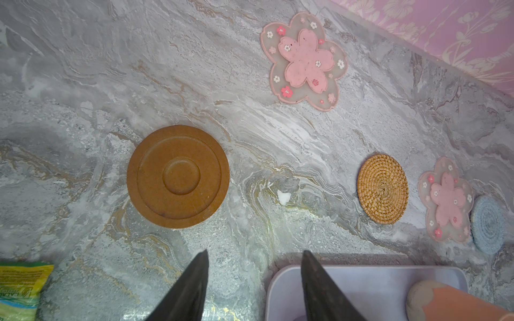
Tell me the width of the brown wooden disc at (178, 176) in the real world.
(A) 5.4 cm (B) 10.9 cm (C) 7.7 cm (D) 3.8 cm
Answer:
(B)
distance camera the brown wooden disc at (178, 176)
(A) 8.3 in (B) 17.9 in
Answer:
(A)
